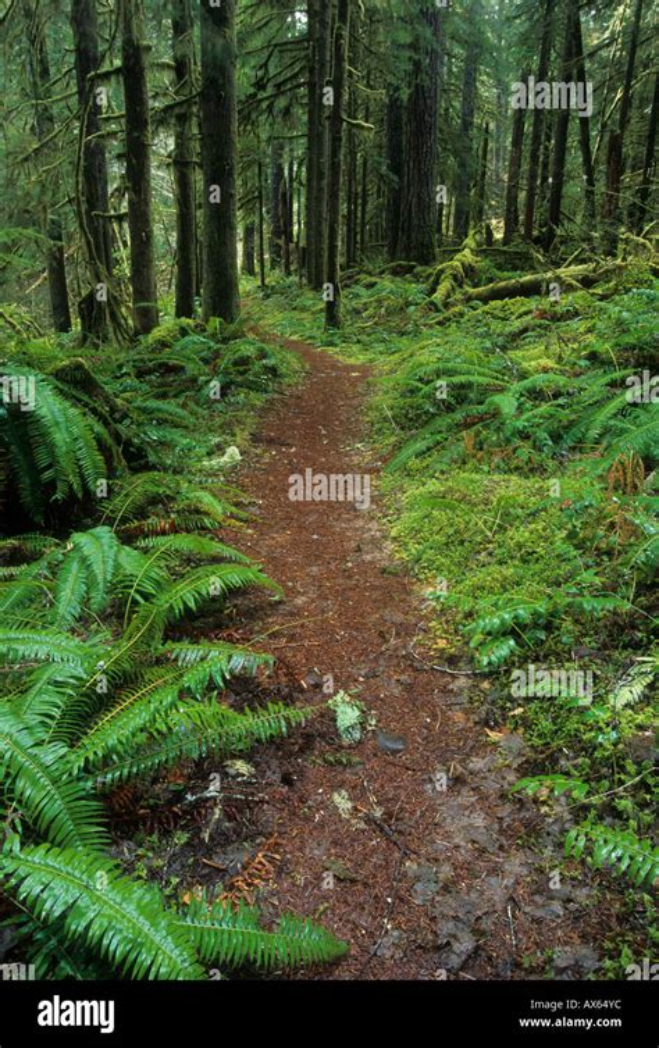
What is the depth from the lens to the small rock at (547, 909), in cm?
235.4
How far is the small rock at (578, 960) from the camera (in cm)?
217.6
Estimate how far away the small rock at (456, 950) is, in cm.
229.1
